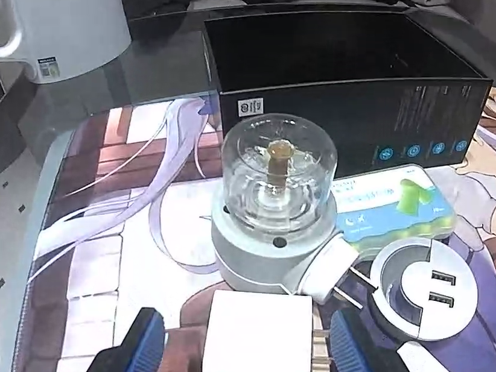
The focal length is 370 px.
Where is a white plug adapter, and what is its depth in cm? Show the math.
Pixel: (326, 271)
Edges: (307, 295), (347, 243)
Size in pixels = sqrt((347 - 307)**2 + (295 - 243)**2) = 66 px
Actual size ~ 2.9 cm
Depth = focal length * actual size / size in pixels = 370 * 2.9 / 66 = 16.3 cm
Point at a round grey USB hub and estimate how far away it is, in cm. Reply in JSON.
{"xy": [425, 295], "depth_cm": 15.7}
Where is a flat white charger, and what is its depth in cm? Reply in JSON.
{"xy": [259, 349], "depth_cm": 13.7}
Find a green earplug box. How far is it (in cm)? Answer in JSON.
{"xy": [395, 204], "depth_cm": 19.4}
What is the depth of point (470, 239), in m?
0.197
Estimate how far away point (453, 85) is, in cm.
18.6
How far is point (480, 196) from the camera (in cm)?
21.9
